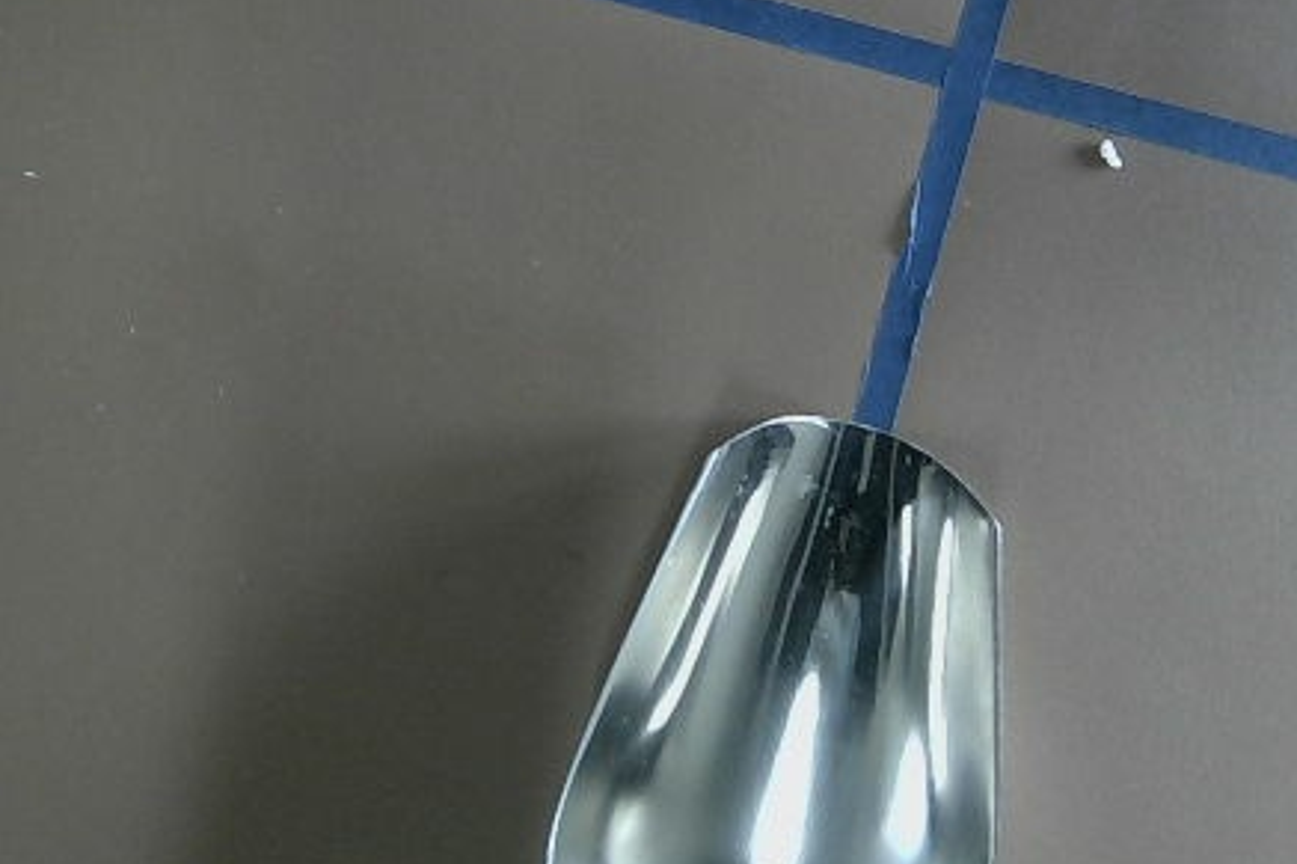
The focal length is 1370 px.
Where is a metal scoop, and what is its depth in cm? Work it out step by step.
Position in the image: (773, 829)
Edge pixels: (582, 741), (994, 747)
Size in the image = √((994 − 582)² + (747 − 741)²) = 412 px
True size ≈ 9.7 cm
Distance from the camera = focal length × true size ÷ size in the image = 1370 × 9.7 ÷ 412 = 32.3 cm
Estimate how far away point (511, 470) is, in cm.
33.8
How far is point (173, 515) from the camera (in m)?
0.34
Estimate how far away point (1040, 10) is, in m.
0.34
